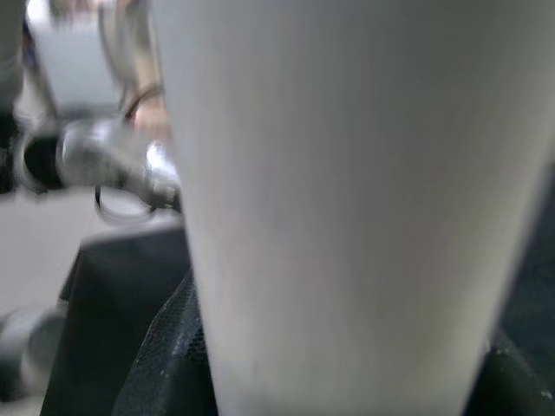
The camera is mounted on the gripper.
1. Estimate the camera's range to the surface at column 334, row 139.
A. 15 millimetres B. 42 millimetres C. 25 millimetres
B. 42 millimetres
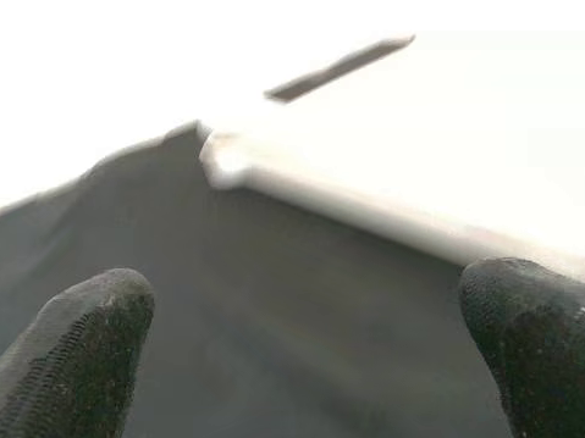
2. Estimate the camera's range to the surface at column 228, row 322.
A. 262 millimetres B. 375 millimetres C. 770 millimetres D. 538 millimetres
A. 262 millimetres
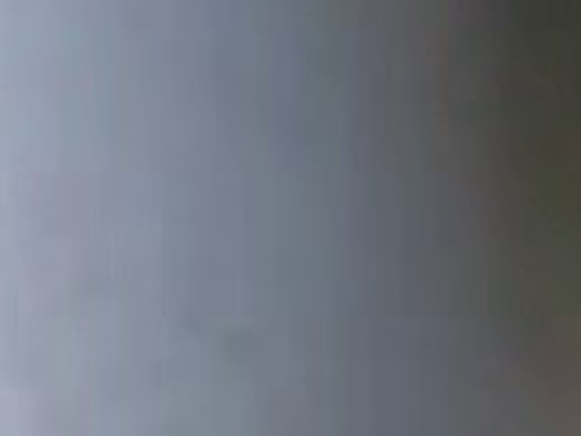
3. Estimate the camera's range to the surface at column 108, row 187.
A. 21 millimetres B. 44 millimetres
B. 44 millimetres
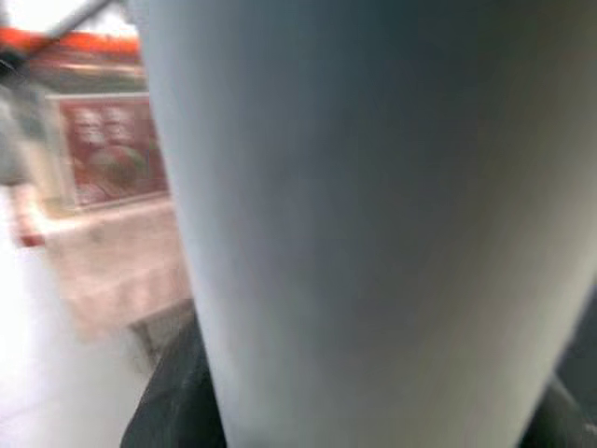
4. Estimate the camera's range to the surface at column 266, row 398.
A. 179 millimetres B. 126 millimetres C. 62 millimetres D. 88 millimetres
C. 62 millimetres
